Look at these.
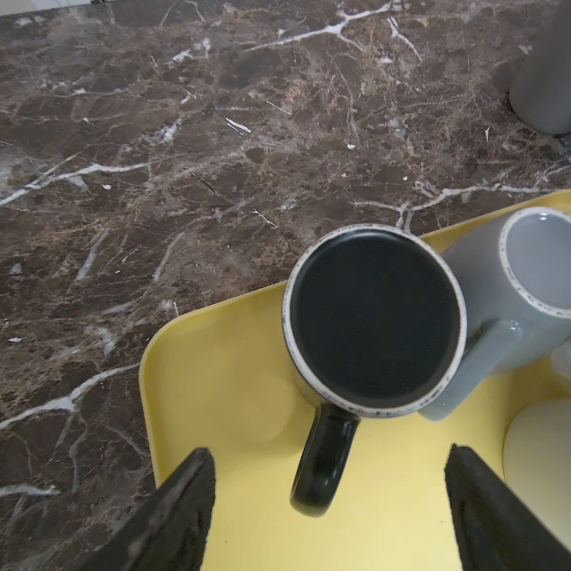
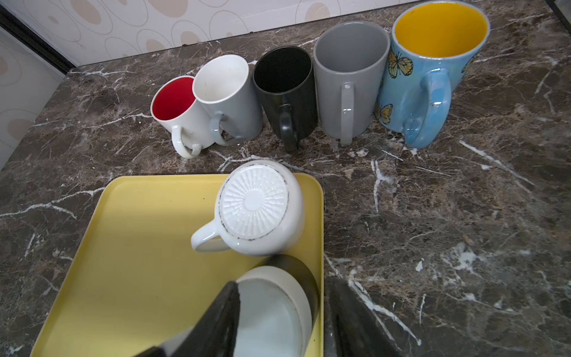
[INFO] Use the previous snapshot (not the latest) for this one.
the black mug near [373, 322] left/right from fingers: Right 0.7 inches
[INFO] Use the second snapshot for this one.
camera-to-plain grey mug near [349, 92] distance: 8.2 inches
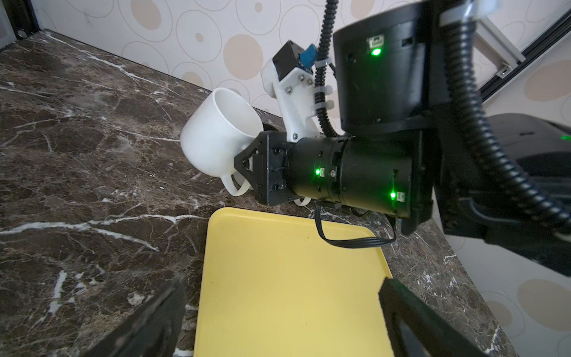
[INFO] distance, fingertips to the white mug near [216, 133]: 7.8 inches
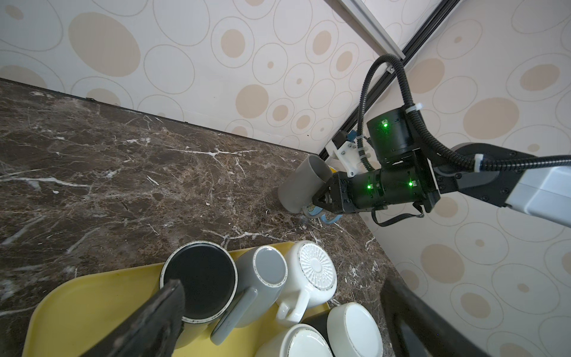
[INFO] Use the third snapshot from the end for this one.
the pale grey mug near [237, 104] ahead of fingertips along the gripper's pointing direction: 8.3 inches
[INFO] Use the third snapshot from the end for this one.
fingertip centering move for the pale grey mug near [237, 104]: Left 2.3 inches, up 1.9 inches
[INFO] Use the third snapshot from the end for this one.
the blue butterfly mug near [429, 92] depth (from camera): 7.6 inches
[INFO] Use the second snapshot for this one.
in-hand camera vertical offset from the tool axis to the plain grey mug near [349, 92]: Up 2.6 inches
